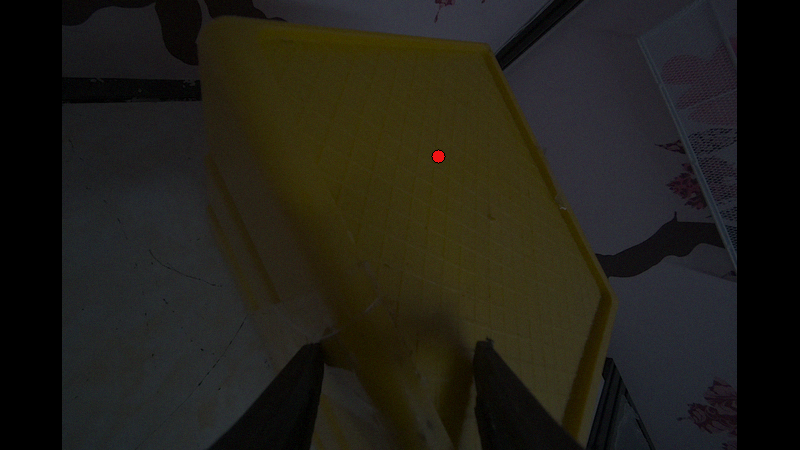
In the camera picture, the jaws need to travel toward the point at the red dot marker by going up.
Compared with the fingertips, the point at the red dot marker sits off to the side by 0.9 inches to the right.
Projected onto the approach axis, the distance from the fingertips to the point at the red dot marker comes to 2.3 inches.
